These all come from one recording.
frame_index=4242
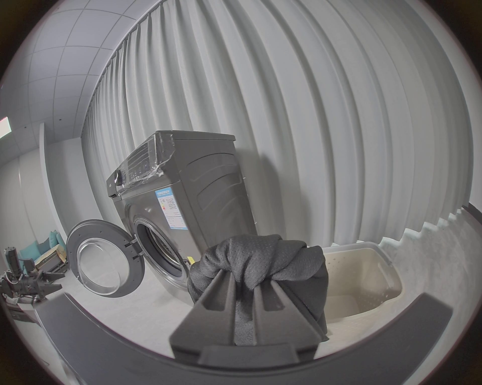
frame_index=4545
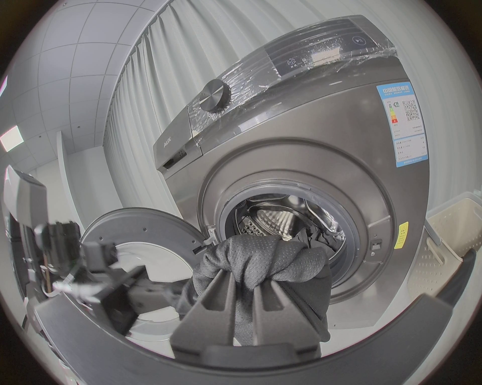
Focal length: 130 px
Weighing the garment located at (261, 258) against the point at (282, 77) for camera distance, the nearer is the garment located at (261, 258).
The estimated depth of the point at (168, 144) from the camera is 30.5 cm.
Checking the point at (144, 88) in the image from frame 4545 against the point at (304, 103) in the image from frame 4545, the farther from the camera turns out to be the point at (144, 88) in the image from frame 4545.
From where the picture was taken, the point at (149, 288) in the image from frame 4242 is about 77.0 cm away.
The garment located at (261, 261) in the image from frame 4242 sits 6.7 cm from the camera.
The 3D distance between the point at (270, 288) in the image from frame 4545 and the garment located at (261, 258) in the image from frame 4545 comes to 1.8 cm.
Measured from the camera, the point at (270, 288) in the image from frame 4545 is 5.5 cm away.
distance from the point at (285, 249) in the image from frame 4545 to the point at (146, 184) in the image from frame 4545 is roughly 199.2 cm
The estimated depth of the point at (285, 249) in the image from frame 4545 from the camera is 6.2 cm.
